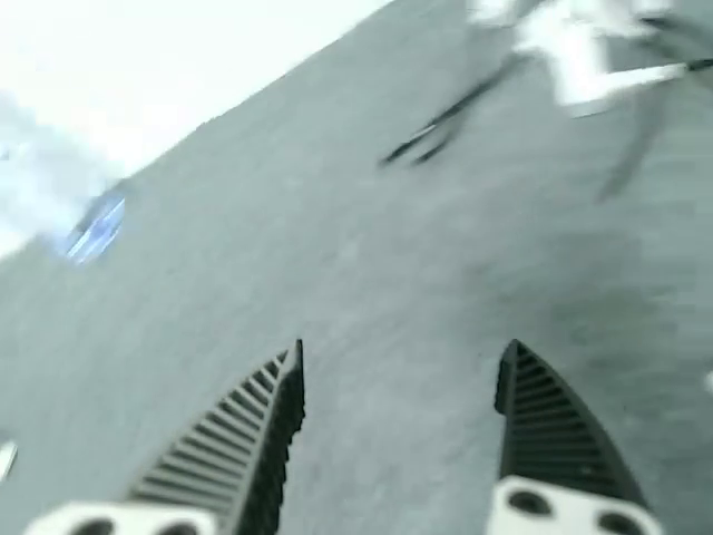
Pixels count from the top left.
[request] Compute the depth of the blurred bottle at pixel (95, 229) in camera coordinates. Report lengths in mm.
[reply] 444 mm
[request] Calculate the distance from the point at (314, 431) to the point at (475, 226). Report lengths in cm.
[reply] 16.6 cm
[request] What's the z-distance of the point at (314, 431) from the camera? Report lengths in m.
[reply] 0.313 m
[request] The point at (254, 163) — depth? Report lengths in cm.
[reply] 42.7 cm
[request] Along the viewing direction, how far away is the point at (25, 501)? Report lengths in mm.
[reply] 382 mm
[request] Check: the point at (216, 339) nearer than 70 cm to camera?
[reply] yes
